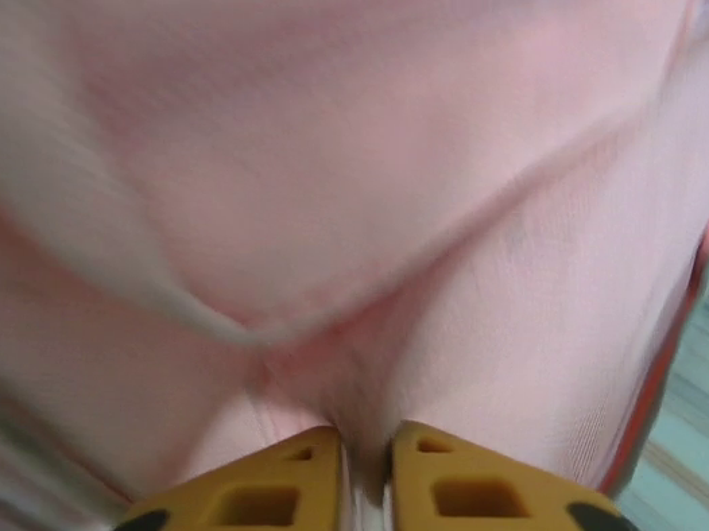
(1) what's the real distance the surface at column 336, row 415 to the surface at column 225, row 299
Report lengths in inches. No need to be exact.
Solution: 1
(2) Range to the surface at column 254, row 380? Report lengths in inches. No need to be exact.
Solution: 4
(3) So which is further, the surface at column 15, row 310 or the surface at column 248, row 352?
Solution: surface at column 248, row 352
